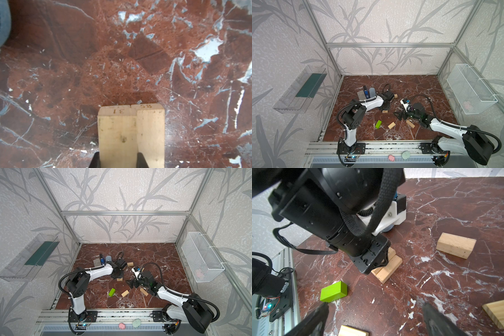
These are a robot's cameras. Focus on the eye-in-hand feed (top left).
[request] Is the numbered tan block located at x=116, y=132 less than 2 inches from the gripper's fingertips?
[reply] yes
